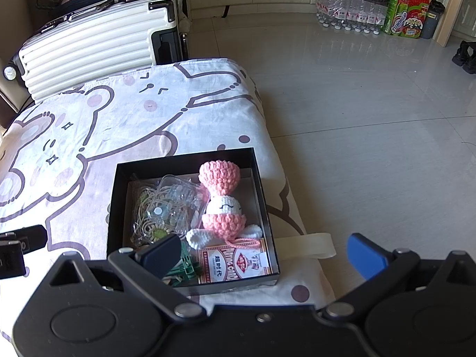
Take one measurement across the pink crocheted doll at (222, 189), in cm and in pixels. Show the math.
True size ~ 9.8 cm
Opposite edges: (221, 160), (224, 242)
Apparent size = sqrt((224 - 221)**2 + (242 - 160)**2) = 82 px
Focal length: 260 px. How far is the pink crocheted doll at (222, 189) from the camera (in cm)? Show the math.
Depth = focal length * true size / apparent size = 260 * 9.8 / 82 = 31.1 cm
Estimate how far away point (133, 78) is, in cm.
52.8
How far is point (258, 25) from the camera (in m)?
1.138
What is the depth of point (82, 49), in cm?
45.5
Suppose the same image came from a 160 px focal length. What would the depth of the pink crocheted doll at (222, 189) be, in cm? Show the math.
Depth = focal length * true size / apparent size = 160 * 9.8 / 82 = 19.1 cm
